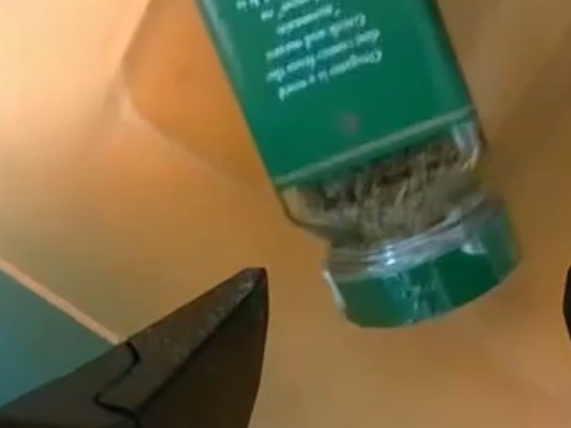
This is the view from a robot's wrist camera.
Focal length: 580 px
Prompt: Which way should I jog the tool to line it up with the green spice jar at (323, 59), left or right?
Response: Left, no doubt.

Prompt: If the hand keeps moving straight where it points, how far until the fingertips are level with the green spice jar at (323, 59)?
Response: Close to 1.6 cm.

